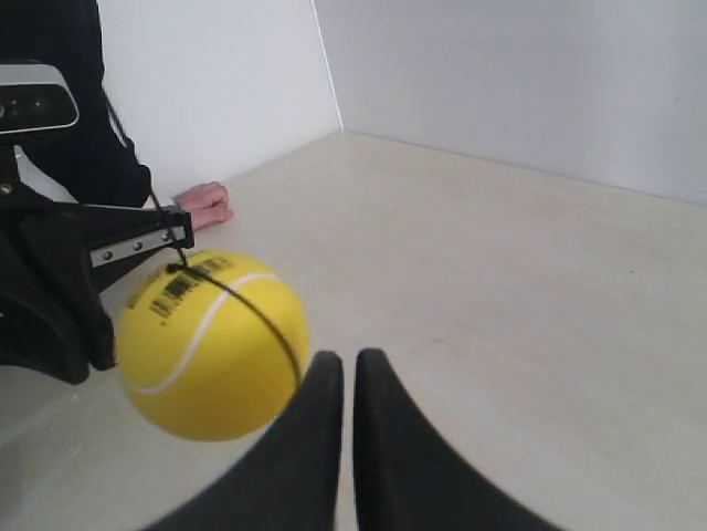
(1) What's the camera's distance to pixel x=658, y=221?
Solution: 55.4 cm.
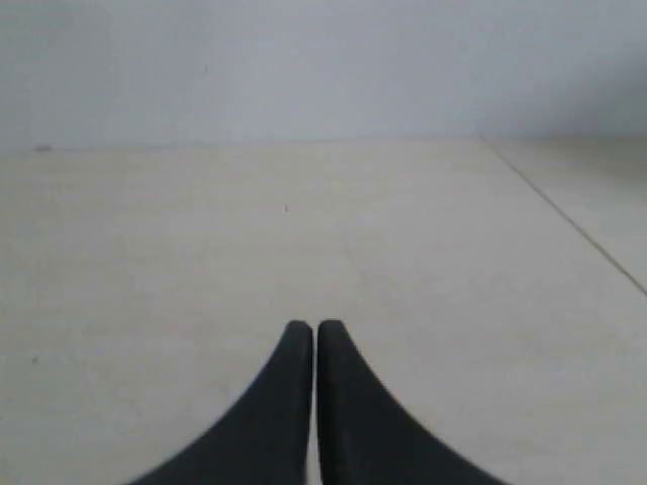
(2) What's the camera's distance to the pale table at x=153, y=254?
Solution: 45.7 cm.
